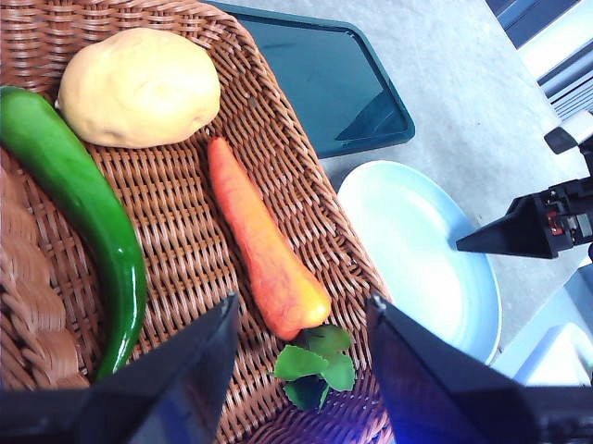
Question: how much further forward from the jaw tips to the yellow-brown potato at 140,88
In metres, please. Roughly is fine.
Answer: Roughly 0.12 m.

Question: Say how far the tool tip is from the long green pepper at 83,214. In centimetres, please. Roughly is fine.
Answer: It's 14 cm.

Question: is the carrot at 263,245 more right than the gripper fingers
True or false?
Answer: False

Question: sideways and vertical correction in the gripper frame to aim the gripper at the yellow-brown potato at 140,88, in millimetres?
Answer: The gripper should go 88 mm left and 60 mm up.

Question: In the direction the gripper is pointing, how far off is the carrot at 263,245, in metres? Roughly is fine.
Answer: Roughly 0.12 m.

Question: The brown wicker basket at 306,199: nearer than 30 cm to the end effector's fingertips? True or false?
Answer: True

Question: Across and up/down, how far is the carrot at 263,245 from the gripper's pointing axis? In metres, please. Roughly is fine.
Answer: To line the gripper up with the carrot at 263,245 in its own frame, it should move 0.02 m left and 0.03 m down.

